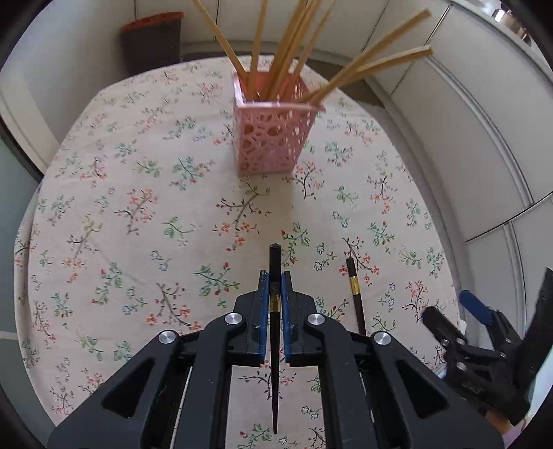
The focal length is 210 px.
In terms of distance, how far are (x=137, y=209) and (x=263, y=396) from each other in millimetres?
232

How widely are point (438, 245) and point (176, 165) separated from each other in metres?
0.389

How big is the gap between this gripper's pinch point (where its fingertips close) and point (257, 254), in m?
0.080

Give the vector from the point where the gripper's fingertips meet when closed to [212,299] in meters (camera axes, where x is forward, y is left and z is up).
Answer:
(0.052, 0.059, -0.033)

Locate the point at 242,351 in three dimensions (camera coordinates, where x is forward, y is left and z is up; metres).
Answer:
(0.063, 0.012, -0.043)

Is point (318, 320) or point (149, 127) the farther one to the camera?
point (149, 127)

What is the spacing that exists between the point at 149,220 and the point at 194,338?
0.565 ft

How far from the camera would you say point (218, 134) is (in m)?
0.259

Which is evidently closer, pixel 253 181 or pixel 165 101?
pixel 253 181

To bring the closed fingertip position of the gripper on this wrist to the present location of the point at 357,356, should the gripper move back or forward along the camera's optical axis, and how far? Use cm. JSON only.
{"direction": "back", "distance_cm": 7.0}

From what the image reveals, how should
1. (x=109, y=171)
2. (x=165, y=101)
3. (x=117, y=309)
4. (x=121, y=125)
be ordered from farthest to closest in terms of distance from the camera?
(x=165, y=101), (x=121, y=125), (x=109, y=171), (x=117, y=309)

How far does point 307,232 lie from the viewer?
0.749 ft

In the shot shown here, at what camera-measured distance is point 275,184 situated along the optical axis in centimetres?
24.4

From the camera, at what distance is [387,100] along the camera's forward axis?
2.806 ft

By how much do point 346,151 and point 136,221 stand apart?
0.292 m

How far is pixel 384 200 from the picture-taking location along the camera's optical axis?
272 millimetres

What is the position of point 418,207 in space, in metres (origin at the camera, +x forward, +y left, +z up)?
(0.284, -0.224, 0.030)

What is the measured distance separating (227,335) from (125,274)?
16.9 cm

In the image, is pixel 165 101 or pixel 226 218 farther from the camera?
pixel 165 101

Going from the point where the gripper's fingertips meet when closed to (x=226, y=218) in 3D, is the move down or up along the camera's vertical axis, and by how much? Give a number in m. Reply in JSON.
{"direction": "up", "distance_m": 0.043}

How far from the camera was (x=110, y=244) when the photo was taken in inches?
6.96

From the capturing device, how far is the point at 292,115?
0.638 feet

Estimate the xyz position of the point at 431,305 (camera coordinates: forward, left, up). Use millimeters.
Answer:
(224, -215, -109)

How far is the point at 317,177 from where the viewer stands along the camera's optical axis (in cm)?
26.1

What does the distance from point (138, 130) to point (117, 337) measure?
270 millimetres

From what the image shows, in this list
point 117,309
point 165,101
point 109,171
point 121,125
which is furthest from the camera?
point 165,101

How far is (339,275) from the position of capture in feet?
0.708
